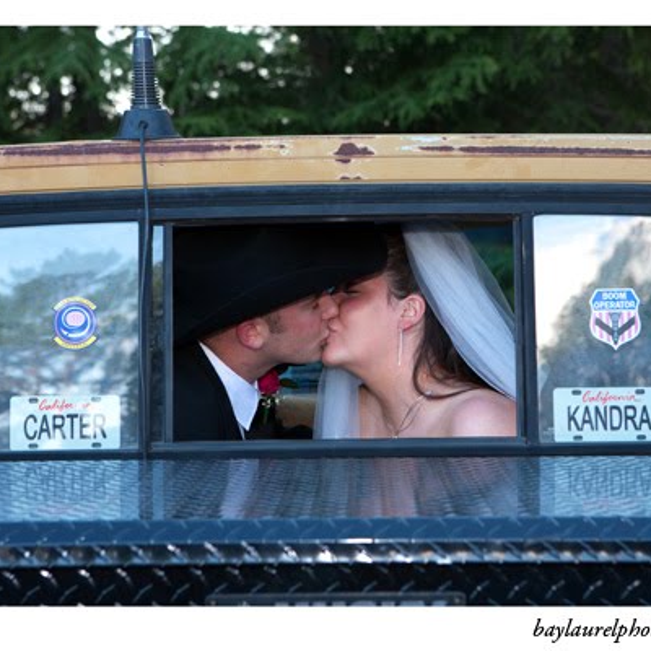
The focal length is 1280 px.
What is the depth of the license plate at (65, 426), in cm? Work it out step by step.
Edges: (9, 422), (121, 422)
Physical size ≈ 30.7 cm
Size in the image = 121 − 9 = 112 px
Depth = focal length × physical size / size in the image = 1280 × 30.7 / 112 = 350.9 cm
